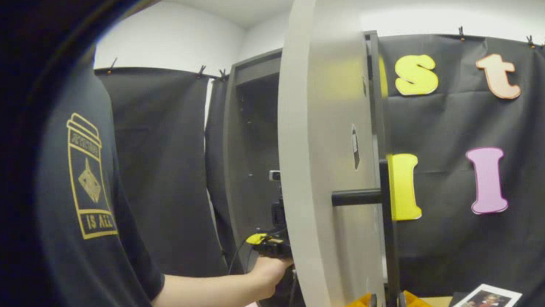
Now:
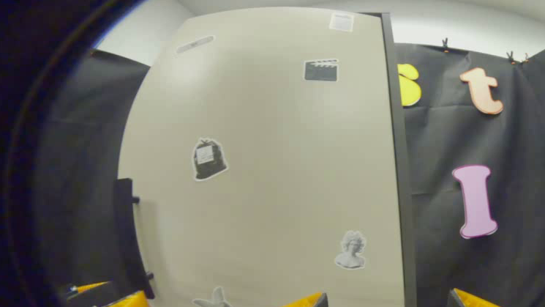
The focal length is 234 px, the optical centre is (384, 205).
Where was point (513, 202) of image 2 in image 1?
[528, 183]
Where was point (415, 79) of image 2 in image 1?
[432, 68]
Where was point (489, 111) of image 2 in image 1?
[505, 96]
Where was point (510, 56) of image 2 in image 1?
[529, 39]
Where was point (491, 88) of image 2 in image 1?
[508, 73]
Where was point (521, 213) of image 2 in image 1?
[535, 193]
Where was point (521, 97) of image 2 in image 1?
[541, 80]
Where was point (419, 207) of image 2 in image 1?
[436, 184]
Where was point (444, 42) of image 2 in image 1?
[460, 30]
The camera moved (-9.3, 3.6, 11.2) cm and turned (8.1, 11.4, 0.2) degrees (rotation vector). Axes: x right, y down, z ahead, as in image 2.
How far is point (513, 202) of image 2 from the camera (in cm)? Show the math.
Match in image 1: (528, 183)
Lens distortion: too large to triangulate
Estimated depth: about 77.1 cm
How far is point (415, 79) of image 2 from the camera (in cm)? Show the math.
Match in image 1: (432, 68)
Lens distortion: too large to triangulate
Estimated depth: about 85.1 cm
